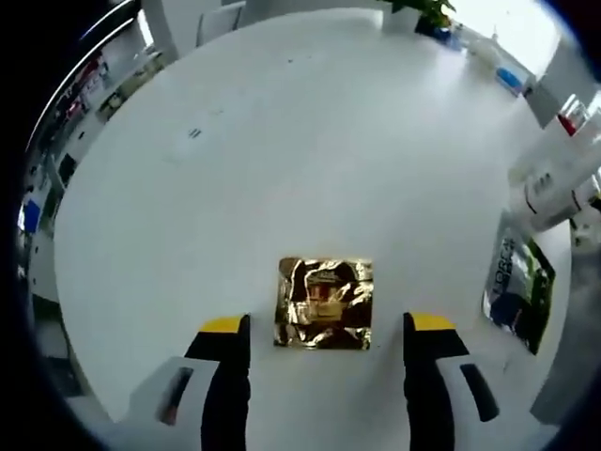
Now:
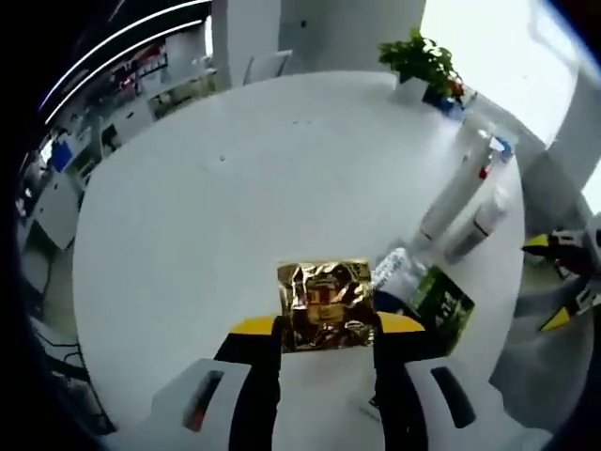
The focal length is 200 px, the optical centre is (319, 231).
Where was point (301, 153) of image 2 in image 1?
[327, 96]
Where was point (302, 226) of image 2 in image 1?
[399, 227]
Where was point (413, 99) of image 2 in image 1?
[406, 30]
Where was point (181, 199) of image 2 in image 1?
[150, 229]
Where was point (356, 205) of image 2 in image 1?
[446, 171]
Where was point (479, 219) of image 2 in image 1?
[577, 195]
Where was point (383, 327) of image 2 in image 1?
on the gripper
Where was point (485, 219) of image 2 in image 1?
[582, 195]
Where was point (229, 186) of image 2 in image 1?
[225, 177]
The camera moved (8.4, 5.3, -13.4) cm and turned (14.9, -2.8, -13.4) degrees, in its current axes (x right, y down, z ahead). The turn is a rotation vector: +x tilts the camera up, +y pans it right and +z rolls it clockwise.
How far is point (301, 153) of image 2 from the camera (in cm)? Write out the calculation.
In image 1: (327, 96)
Lens distortion: too large to triangulate
Depth ~ 36.2 cm
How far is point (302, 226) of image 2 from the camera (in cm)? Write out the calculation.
In image 1: (399, 227)
Lens distortion: small
Without the rotation = (399, 227) rotated by (-14.9, 2.8, 13.4) degrees = (407, 301)
Disparity in x = 407 - 302 = 105 px
Pixels from centre = 407 - 319 = 88 px
Depth = (focal length * move right - pixels from centre * move ahead) / disparity = (200 * 8.4 - 88 * (-13.4)) / 105 = (1680 - (-1179.2)) / 105 = 2859.2 / 105 = 27.2 cm
